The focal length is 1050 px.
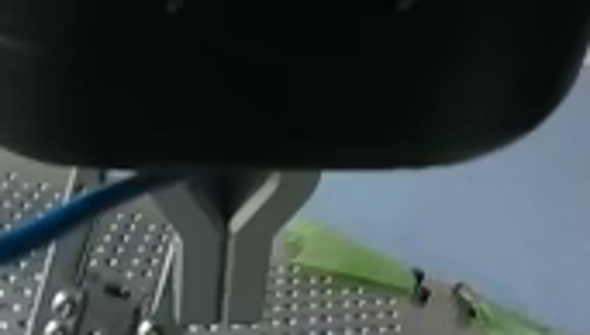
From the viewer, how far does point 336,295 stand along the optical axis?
0.612 metres

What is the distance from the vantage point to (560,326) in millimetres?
732

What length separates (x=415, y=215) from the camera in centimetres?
81.8

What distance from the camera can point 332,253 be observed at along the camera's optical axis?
25.85 inches

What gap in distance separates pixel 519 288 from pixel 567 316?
3.7 cm

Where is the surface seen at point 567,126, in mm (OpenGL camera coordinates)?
(244, 36, -1005)

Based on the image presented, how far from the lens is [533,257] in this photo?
80.3 cm

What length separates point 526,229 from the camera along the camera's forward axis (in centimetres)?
83.4

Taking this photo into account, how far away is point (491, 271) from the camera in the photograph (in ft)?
2.535

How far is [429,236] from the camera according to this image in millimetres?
796

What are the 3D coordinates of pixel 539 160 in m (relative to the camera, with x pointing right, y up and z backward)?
(0.206, 0.004, -0.937)

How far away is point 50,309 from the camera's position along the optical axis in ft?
0.703

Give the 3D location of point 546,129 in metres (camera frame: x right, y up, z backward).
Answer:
(0.223, 0.032, -0.994)
